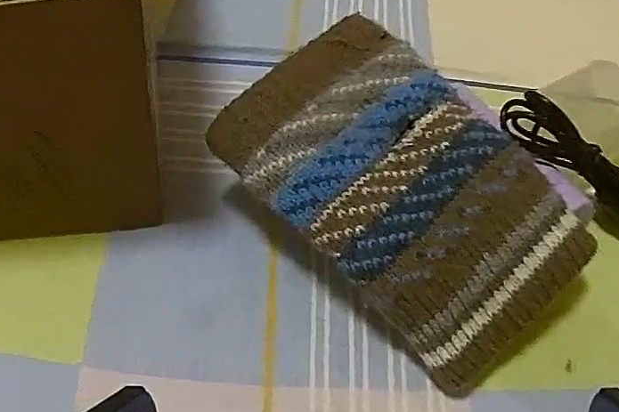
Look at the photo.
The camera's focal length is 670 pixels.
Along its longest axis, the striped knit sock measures 5.4 inches.
